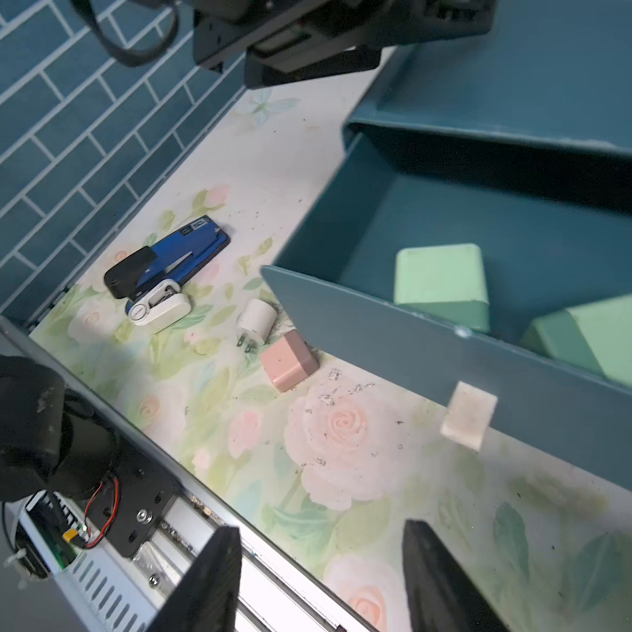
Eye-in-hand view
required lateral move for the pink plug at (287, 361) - Left.
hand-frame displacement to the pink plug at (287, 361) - Left: 24 mm, down: 93 mm and forward: 236 mm.
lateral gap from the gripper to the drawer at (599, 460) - Right: 102 mm.
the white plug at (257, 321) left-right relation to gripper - Left.
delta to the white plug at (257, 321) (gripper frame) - Left: 58 mm, down: 72 mm and forward: 277 mm.
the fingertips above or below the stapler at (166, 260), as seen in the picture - Below.
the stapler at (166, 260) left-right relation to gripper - Left.
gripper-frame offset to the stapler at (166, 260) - Left: 179 mm, down: 38 mm and forward: 366 mm.
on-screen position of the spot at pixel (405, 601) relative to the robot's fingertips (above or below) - Below.
